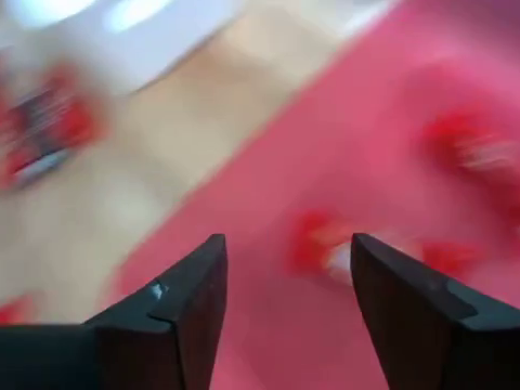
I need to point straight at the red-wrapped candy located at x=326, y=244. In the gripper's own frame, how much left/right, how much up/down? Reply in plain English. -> It's 0.025 meters right and 0.043 meters down in the gripper's frame.
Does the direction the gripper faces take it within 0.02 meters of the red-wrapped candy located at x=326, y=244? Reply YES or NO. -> NO
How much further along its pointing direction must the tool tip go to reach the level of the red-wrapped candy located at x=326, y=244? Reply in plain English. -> That'd be 0.082 meters.
